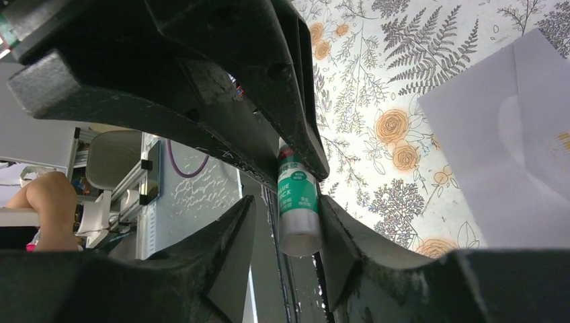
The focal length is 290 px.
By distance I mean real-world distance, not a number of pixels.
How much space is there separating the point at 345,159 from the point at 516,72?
0.184m

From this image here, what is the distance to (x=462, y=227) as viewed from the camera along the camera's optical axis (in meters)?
0.258

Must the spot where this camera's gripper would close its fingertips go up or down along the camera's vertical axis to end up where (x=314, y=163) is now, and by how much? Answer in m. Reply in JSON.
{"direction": "up", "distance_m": 0.019}

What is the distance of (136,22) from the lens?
0.076 m

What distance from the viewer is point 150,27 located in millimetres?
82

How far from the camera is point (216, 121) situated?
119 mm

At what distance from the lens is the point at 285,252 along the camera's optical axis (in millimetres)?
127

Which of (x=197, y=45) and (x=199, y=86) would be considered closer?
(x=197, y=45)

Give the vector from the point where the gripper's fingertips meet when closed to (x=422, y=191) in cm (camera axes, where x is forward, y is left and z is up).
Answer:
(14.0, -13.5, -0.8)

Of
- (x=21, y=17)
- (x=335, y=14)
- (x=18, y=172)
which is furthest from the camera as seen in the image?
(x=18, y=172)

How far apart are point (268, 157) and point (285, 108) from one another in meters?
0.049

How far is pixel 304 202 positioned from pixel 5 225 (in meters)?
1.011

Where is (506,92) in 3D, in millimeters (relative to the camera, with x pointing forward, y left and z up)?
(254, -193, 64)

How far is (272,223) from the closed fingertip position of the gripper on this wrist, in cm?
28.2

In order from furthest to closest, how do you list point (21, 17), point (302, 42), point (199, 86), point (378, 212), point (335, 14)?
point (335, 14) > point (378, 212) > point (302, 42) > point (199, 86) > point (21, 17)

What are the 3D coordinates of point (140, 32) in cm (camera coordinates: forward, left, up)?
(8.2, 4.2, 3.8)

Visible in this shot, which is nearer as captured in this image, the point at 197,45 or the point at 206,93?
the point at 197,45

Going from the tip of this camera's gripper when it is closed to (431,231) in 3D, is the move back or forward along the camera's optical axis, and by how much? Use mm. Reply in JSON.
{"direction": "forward", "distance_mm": 126}

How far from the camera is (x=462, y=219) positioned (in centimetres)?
25.9

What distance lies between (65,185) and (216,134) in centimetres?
101.3

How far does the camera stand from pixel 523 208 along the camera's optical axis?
0.755 feet

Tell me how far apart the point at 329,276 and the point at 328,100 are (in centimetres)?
31.6

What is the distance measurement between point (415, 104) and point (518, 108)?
0.301 ft

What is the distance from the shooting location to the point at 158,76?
97mm

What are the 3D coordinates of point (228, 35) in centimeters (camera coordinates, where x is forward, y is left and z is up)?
(7.2, 1.5, 3.2)

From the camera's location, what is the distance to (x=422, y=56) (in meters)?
0.318

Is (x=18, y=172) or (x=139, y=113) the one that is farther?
(x=18, y=172)
